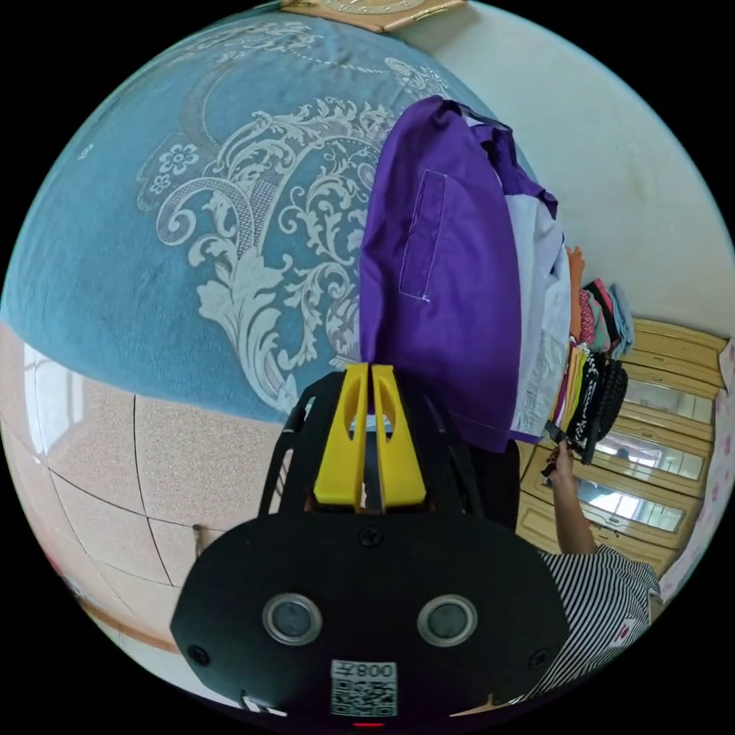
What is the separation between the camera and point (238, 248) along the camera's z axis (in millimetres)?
142

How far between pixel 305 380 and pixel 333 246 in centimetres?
13.3

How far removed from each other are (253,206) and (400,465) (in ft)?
0.737

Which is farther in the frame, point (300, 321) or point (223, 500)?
point (223, 500)

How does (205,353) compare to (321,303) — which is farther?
(321,303)

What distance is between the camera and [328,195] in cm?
17.3

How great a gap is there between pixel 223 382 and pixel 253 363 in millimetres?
31

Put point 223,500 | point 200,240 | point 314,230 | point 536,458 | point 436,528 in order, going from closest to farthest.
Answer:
point 436,528 < point 200,240 < point 314,230 < point 223,500 < point 536,458

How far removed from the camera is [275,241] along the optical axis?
158 mm

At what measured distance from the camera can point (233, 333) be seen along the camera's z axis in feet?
0.506

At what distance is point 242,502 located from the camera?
791 millimetres

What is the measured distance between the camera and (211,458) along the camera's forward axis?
0.687m

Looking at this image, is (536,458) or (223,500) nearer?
(223,500)

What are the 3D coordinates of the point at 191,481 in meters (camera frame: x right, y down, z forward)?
(-0.751, 0.453, 0.643)

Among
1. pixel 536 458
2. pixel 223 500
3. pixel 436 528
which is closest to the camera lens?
pixel 436 528

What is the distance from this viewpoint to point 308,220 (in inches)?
6.64

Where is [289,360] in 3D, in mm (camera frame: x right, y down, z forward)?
(-71, -12, 184)

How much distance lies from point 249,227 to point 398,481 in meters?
0.212

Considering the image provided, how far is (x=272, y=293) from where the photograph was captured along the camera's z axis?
0.166 m

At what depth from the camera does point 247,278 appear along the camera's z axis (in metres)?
0.152

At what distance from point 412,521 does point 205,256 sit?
215mm

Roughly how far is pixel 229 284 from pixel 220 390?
0.089m

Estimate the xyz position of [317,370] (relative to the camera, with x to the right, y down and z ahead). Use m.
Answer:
(-0.049, -0.003, 0.200)
